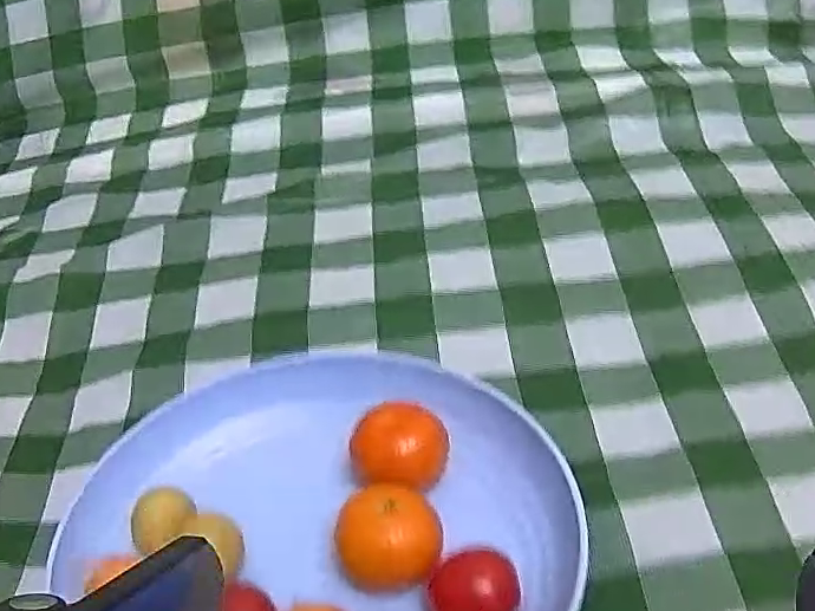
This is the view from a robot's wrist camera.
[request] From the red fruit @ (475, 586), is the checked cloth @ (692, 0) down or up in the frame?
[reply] up
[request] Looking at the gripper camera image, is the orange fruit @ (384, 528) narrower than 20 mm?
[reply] nope
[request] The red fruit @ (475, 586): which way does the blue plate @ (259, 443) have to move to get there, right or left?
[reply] right
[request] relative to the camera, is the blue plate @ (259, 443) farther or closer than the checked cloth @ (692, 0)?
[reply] closer
